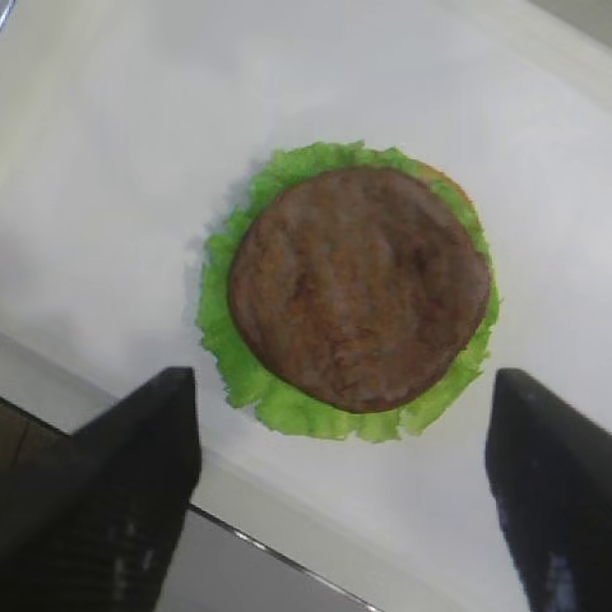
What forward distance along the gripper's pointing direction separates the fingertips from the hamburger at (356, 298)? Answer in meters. Around 0.109 meters
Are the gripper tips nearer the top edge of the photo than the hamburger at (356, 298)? No
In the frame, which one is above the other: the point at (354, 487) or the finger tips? The finger tips
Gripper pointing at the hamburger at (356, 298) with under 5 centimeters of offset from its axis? Yes
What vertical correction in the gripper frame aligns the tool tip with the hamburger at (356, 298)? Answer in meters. 0.021 meters down
